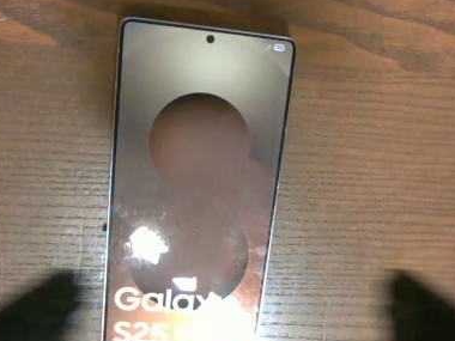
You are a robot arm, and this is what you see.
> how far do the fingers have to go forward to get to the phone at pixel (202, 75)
98 millimetres
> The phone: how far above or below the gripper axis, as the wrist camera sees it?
Up by 28 millimetres
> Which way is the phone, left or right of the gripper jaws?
Left
